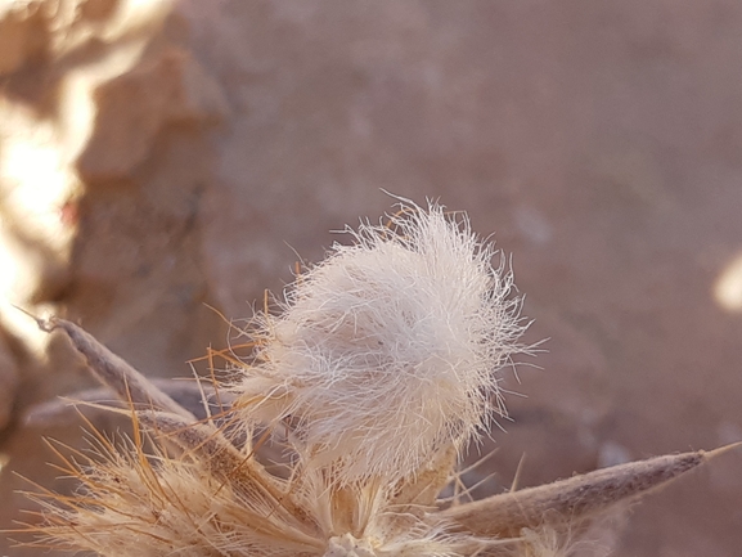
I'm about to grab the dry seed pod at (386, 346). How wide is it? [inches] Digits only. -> 0.4
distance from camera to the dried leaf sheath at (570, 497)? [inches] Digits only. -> 1.8
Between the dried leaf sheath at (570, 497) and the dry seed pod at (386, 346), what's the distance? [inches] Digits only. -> 0.5
